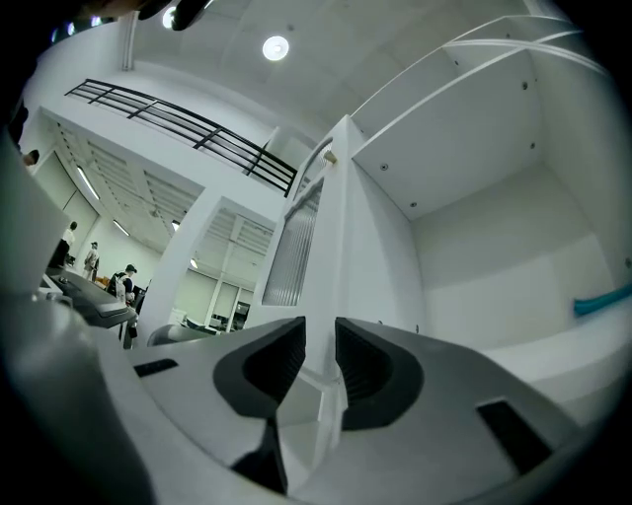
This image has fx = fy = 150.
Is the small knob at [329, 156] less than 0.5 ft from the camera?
no

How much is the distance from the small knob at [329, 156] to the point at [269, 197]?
5.9 ft

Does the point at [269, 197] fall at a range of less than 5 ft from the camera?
no

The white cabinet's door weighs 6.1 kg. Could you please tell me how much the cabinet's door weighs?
It weighs 6.1 kg.

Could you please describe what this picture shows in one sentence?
A wide-angle view from a gripper shows a white cabinet with its door open in a bright, high-ceilinged room, with a few people in the background.

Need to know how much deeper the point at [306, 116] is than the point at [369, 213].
9.0 ft

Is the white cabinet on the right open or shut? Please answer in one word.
Open

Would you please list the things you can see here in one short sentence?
There are gripper jaws, a white cabinet with a ribbed door panel, a blue object, a black railing, ceiling lights and some people.

